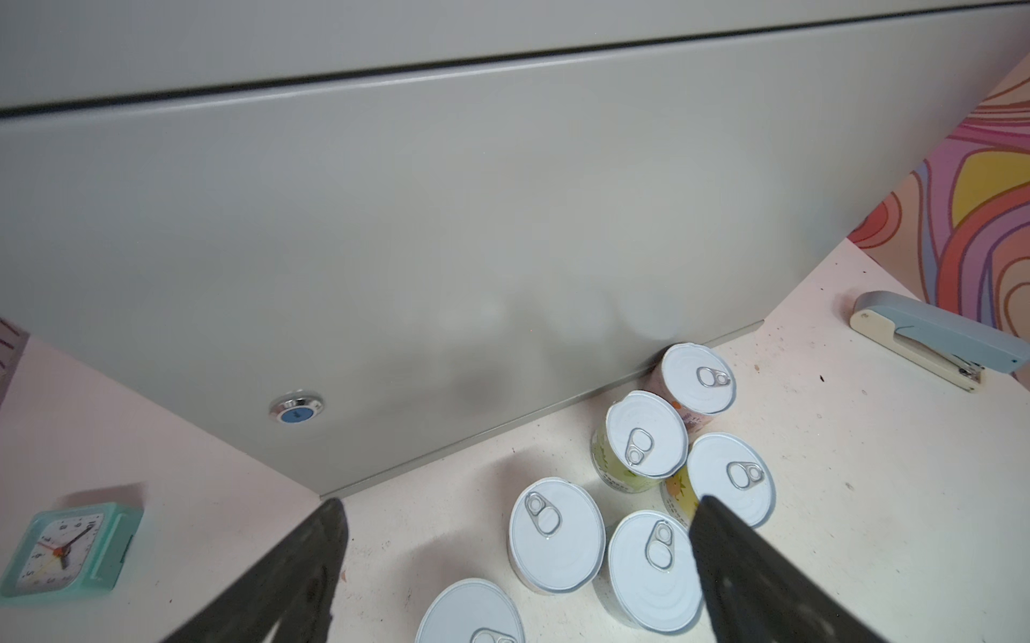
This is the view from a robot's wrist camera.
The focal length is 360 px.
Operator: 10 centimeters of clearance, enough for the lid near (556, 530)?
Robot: Yes
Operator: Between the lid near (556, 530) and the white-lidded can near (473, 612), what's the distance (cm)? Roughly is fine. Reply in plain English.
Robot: Best guess: 8 centimeters.
